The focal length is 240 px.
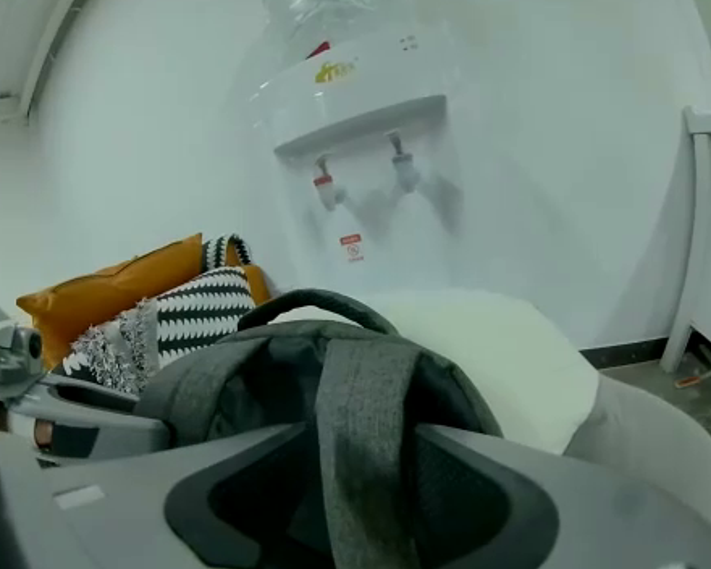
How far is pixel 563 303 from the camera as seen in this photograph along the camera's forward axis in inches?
22.26

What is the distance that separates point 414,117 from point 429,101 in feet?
0.088

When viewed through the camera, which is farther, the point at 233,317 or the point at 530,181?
the point at 233,317

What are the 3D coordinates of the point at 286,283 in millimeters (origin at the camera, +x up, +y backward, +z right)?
(5, -812, -233)

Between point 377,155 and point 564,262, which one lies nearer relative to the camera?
point 377,155

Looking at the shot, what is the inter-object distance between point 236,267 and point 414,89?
67.8 cm

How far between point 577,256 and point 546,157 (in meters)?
0.269

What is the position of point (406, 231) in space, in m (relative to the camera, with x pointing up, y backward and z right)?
(0.078, -0.352, 0.074)

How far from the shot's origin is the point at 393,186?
329 mm

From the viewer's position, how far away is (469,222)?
31.4 centimetres

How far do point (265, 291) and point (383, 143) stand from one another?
651mm

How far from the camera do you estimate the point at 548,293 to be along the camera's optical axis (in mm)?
572

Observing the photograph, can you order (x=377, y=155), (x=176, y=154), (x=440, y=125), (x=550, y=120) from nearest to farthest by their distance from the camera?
(x=440, y=125) < (x=377, y=155) < (x=550, y=120) < (x=176, y=154)

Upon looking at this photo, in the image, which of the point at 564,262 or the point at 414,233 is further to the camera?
the point at 564,262

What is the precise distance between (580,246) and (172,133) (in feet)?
4.507

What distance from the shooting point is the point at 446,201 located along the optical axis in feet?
1.028

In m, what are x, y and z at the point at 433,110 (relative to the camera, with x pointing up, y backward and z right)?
(0.217, -0.263, 0.094)

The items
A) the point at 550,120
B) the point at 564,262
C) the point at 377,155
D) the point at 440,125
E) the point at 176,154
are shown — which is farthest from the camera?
the point at 176,154

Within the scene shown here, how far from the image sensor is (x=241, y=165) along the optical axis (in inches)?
27.47

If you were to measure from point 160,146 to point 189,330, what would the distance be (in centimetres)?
80.6

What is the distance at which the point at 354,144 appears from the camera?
1.011 feet

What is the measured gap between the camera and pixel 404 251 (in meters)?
0.364

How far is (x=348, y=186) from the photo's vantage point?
0.342 meters
